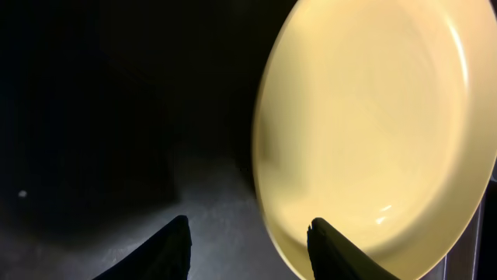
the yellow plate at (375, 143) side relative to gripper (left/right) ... Right
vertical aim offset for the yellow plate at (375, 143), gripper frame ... Up: 5 millimeters
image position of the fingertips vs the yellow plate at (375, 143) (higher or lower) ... Lower
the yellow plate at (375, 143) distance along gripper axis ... 63 millimeters
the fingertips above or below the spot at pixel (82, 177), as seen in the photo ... Below
